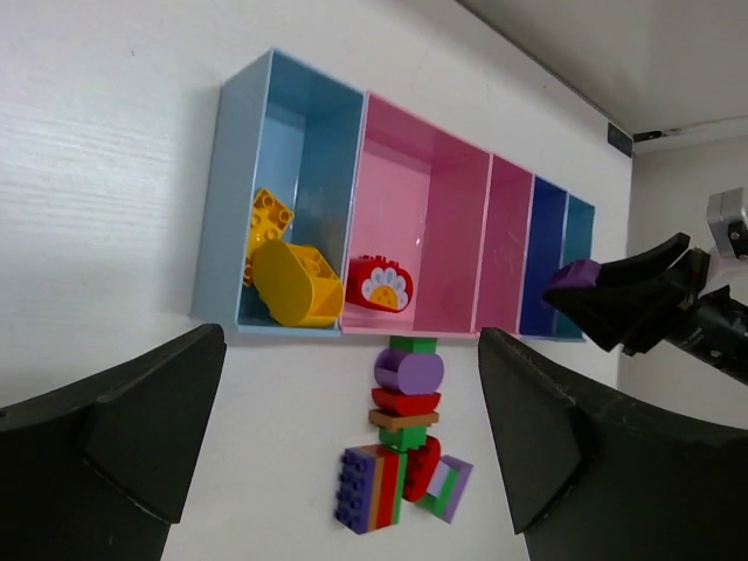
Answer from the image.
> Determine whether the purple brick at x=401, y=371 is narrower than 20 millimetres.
No.
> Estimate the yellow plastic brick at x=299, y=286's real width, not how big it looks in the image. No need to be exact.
57 millimetres
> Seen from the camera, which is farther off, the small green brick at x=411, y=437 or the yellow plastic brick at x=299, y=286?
The small green brick.
